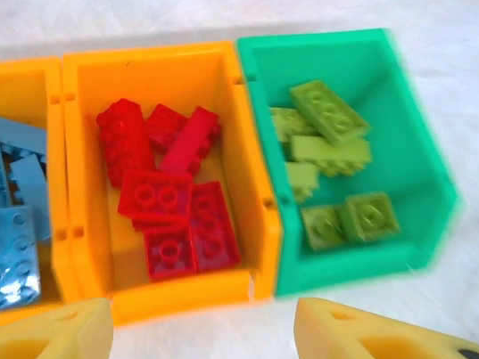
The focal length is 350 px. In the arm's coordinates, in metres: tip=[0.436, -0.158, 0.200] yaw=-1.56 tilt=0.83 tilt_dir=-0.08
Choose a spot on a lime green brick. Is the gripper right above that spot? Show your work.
Lime green brick: pixel (337, 121)
Going straight down, the gripper lands at: (178, 319)
Error right in the image ≈ 0.122 m
Error up in the image ≈ 0.146 m
Image right, in the arm's axes = (cos(yaw), sin(yaw)) = (cos(-1.56), sin(-1.56)) = (0.011, -1.000)
Image up, in the arm's axes = (-sin(yaw), cos(yaw)) = (1.000, 0.011)
Move = error right · image right + error up · image up = 0.122 · (0.011, -1.000) + 0.146 · (1.000, 0.011) = (0.147, -0.120) m
Goal = tip + move = (0.436, -0.158) + (0.147, -0.120) = (0.583, -0.278) m
Length of the move = √(0.147² + (-0.120)²) = 0.190 m
Lined up (within 0.02 m)? 0.190 ≥ 0.02, so no
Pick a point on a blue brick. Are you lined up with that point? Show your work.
Blue brick: pixel (8, 270)
Going straight down, the gripper lands at: (178, 319)
Error right in the image ≈ -0.108 m
Error up in the image ≈ 0.029 m
Image right, in the arm's axes = (cos(yaw), sin(yaw)) = (cos(-1.56), sin(-1.56)) = (0.011, -1.000)
Image up, in the arm's axes = (-sin(yaw), cos(yaw)) = (1.000, 0.011)
Move = error right · image right + error up · image up = -0.108 · (0.011, -1.000) + 0.029 · (1.000, 0.011) = (0.028, 0.108) m
Goal = tip + move = (0.436, -0.158) + (0.028, 0.108) = (0.464, -0.050) m
Length of the move = √(0.028² + 0.108²) = 0.112 m
Lined up (within 0.02 m)? 0.112 ≥ 0.02, so no
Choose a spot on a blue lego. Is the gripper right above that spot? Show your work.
Blue lego: pixel (28, 176)
Going straight down, the gripper lands at: (178, 319)
Error right in the image ≈ -0.110 m
Error up in the image ≈ 0.096 m
Image right, in the arm's axes = (cos(yaw), sin(yaw)) = (cos(-1.56), sin(-1.56)) = (0.011, -1.000)
Image up, in the arm's axes = (-sin(yaw), cos(yaw)) = (1.000, 0.011)
Move = error right · image right + error up · image up = -0.110 · (0.011, -1.000) + 0.096 · (1.000, 0.011) = (0.095, 0.111) m
Goal = tip + move = (0.436, -0.158) + (0.095, 0.111) = (0.531, -0.047) m
Length of the move = √(0.095² + 0.111²) = 0.146 m
Lined up (within 0.02 m)? 0.146 ≥ 0.02, so no
